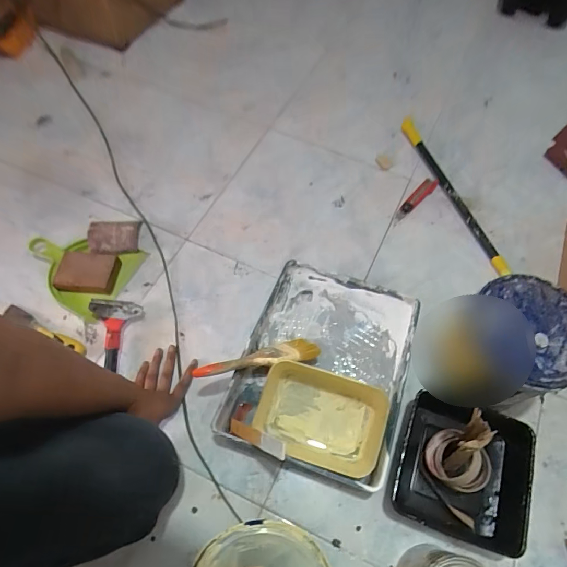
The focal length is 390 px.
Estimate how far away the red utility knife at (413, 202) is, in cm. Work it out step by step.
Opposite edges: (394, 220), (435, 180)
True size parallel to the image plane ≈ 13.7 cm
Size in the image = √((435 − 394)² + (220 − 180)²) = 57 px
Distance = focal length × true size ÷ size in the image = 390 × 13.7 ÷ 57 = 93.7 cm
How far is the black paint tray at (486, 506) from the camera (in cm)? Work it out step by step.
Opposite edges: (397, 450), (532, 490)
True size parallel to the image plane ≈ 22.7 cm
Size in the image = √((532 − 397)² + (490 − 450)²) = 141 px
Distance = focal length × true size ÷ size in the image = 390 × 22.7 ÷ 141 = 62.8 cm
